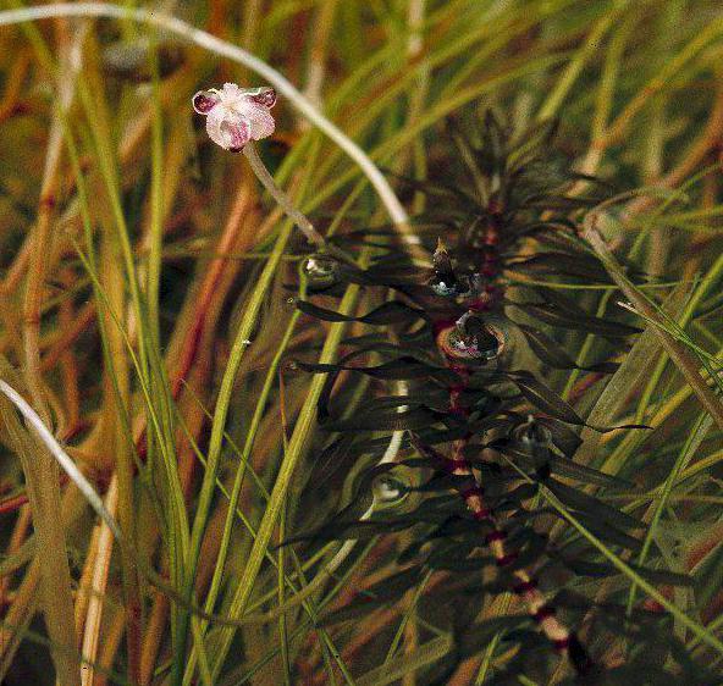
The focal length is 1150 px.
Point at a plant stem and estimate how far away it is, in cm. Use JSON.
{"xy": [282, 197], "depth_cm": 15.5}
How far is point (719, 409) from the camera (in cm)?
14.9
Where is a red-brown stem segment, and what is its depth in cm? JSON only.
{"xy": [507, 558], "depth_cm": 13.5}
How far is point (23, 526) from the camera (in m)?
0.167
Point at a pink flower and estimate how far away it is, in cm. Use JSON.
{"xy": [236, 114], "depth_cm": 14.2}
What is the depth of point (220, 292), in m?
0.194
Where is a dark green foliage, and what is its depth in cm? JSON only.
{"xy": [487, 411], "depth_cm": 14.7}
